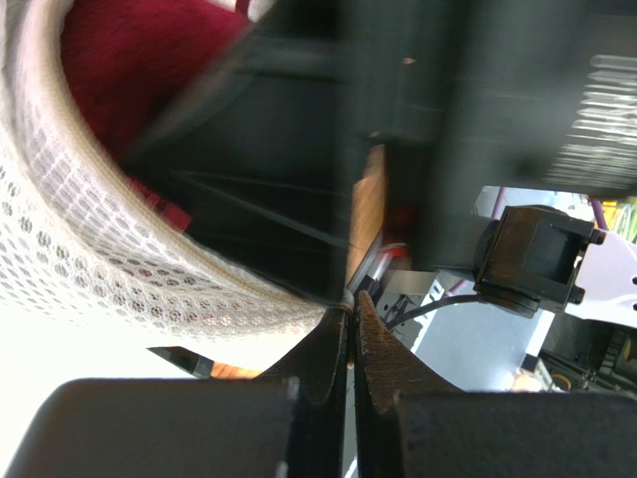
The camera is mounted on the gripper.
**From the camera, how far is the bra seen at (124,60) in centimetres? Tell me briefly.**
Approximately 12.7 centimetres.

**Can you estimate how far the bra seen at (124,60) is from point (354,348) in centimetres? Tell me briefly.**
10.3 centimetres or so.

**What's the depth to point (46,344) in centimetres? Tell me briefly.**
18.6 centimetres.

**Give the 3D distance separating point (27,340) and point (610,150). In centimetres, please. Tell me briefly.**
20.8 centimetres

